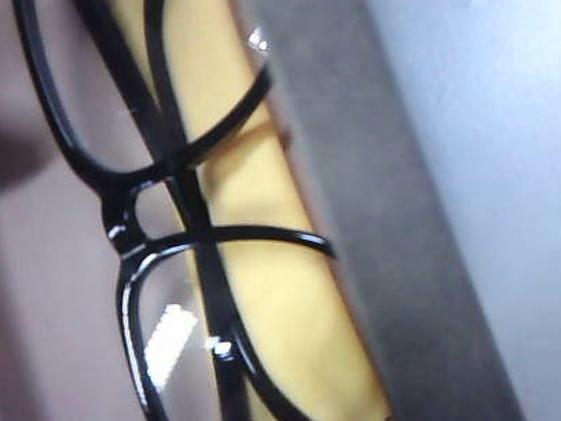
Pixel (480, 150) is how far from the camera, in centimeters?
13.1 cm or so.

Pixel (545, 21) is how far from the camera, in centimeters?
12.6 cm or so.

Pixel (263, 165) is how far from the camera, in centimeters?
14.9 cm or so.

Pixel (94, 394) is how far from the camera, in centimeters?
17.3 cm or so.

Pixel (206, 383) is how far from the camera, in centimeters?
15.9 cm or so.

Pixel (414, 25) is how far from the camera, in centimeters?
13.5 cm or so.

